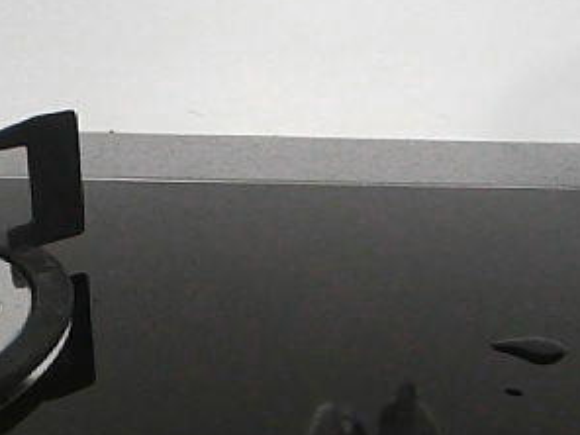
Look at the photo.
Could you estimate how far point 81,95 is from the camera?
Around 56.8 centimetres.
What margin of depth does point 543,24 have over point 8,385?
Around 24.1 centimetres.
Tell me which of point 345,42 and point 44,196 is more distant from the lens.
Point 345,42.
